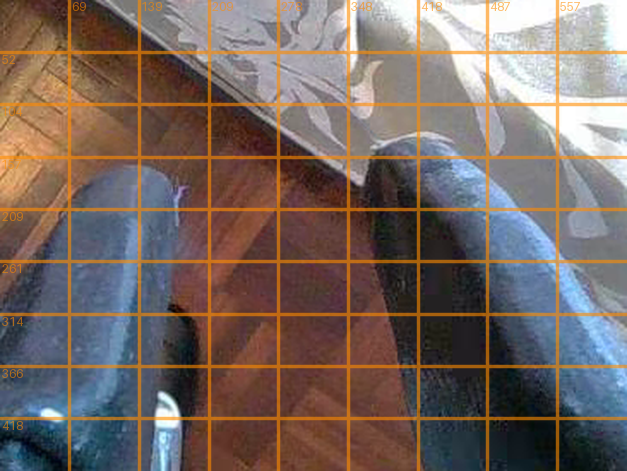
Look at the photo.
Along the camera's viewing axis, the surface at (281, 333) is 0.676 meters out.
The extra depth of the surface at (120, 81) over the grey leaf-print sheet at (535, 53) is 0.380 meters.
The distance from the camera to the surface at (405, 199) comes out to 0.088 meters.
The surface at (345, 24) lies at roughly 0.266 meters from the camera.
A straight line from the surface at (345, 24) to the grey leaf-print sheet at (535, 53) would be 0.071 meters long.
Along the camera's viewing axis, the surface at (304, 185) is 0.665 meters out.
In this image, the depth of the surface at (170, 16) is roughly 0.389 meters.
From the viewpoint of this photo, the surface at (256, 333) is 0.673 meters away.
